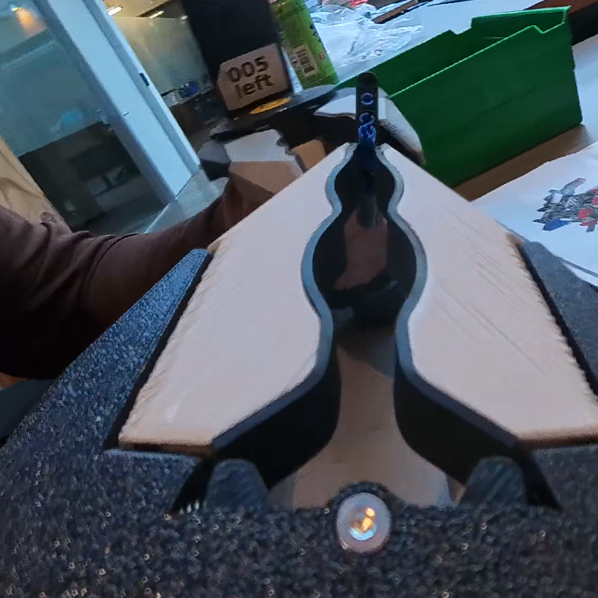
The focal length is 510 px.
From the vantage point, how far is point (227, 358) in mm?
79

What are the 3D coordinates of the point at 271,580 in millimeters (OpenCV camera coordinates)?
(-2, 25, 54)

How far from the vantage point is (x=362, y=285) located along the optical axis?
308 mm

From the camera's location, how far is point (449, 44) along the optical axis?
1.758ft

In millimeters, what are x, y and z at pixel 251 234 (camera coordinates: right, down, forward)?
(-8, -14, 101)

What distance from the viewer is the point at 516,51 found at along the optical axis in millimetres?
359

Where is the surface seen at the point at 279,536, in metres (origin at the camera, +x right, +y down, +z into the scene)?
(-0.001, 0.023, 0.057)

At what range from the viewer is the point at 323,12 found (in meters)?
0.861

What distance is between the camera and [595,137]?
371 mm

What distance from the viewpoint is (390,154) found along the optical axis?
12.1 cm

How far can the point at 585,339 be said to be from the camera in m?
0.074

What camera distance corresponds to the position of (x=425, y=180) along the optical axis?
11.0 cm
